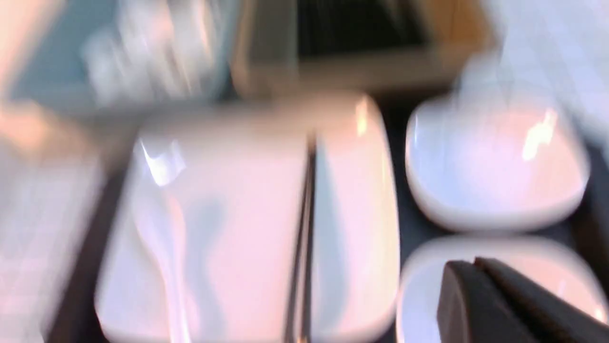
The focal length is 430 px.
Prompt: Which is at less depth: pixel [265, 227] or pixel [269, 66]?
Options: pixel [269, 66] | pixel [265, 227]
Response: pixel [265, 227]

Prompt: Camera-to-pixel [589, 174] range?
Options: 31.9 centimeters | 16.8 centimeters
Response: 31.9 centimeters

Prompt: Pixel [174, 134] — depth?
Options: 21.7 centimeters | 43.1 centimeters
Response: 43.1 centimeters

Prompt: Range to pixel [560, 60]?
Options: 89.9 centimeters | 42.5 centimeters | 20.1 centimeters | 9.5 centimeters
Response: 42.5 centimeters

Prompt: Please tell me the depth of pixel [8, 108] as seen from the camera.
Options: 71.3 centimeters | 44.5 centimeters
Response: 44.5 centimeters

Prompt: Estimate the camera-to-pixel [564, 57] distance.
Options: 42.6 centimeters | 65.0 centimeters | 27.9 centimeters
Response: 42.6 centimeters

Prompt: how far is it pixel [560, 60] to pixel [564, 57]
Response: 0.5 centimeters.

